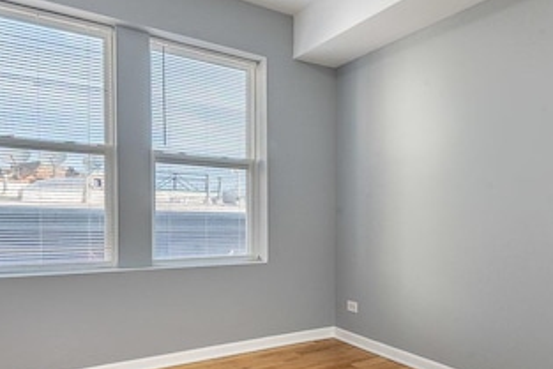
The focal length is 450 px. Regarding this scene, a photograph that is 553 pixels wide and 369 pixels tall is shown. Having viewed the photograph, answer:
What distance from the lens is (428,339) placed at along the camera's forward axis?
315 centimetres

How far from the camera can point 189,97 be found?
12.8 feet

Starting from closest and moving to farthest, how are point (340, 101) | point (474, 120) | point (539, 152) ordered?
point (539, 152) < point (474, 120) < point (340, 101)

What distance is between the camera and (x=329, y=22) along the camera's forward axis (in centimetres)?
373

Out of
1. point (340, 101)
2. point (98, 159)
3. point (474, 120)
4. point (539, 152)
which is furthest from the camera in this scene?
point (340, 101)

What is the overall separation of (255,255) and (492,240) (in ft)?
6.87

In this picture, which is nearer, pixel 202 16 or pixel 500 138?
pixel 500 138

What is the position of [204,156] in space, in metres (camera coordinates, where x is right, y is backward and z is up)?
(-0.55, -3.92, 0.21)

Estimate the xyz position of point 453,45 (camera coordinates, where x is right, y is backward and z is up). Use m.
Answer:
(1.27, -3.14, 0.97)

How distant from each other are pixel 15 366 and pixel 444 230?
2975 millimetres

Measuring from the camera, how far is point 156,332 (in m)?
3.52

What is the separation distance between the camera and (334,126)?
14.4 ft

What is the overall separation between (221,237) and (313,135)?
126 centimetres

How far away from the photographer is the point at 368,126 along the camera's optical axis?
395 centimetres

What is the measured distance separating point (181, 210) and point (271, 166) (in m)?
0.85

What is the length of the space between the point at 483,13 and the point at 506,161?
3.30 feet

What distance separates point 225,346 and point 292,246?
1.04 m

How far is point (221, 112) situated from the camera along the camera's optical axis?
13.3ft

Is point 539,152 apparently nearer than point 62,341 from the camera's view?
Yes

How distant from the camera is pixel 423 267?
3.27 m

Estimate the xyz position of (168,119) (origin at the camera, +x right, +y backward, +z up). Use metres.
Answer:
(-0.79, -3.79, 0.48)

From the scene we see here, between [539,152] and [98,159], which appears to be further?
[98,159]

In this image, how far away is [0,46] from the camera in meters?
3.35
